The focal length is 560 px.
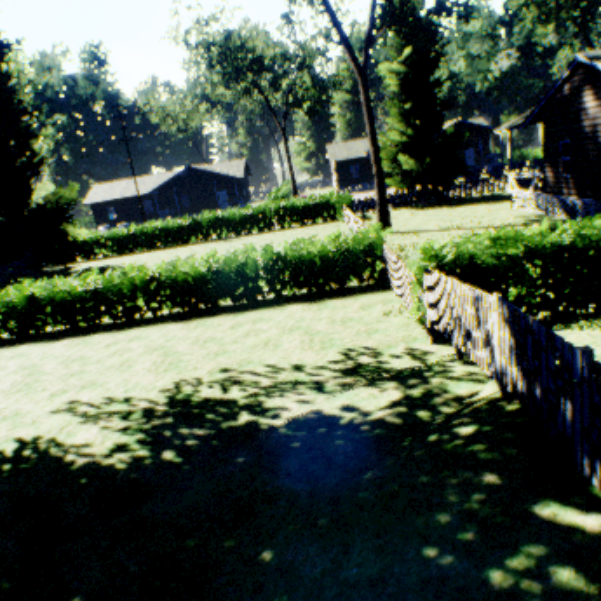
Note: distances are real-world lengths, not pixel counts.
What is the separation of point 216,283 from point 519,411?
45.3 feet

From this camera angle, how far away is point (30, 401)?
13.1 meters

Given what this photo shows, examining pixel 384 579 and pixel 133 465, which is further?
pixel 133 465

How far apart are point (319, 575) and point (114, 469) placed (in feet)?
17.3

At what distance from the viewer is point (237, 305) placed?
65.6 ft

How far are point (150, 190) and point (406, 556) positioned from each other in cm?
7291

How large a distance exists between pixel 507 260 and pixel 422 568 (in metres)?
9.03

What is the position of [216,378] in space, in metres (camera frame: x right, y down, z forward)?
(-1.95, 1.83, 12.73)

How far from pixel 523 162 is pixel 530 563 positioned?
203 ft

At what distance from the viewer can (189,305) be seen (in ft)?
65.7

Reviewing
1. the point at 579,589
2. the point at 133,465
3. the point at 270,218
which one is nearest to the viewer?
the point at 579,589

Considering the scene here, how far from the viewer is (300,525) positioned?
6.01 meters

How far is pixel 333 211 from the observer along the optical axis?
44259 mm

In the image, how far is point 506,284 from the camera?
12.5 meters

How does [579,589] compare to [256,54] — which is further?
[256,54]

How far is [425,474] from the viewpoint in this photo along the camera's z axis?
610cm

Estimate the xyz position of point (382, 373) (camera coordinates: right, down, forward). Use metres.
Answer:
(1.64, 1.50, 11.26)

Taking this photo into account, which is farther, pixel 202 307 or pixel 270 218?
pixel 270 218

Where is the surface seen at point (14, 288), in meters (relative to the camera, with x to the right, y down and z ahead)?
(-10.83, -0.43, 20.75)

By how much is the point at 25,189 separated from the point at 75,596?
115 feet

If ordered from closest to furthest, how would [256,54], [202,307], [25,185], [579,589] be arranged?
1. [579,589]
2. [202,307]
3. [25,185]
4. [256,54]

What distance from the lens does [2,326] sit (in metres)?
20.0

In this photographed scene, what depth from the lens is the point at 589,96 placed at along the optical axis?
2369 centimetres
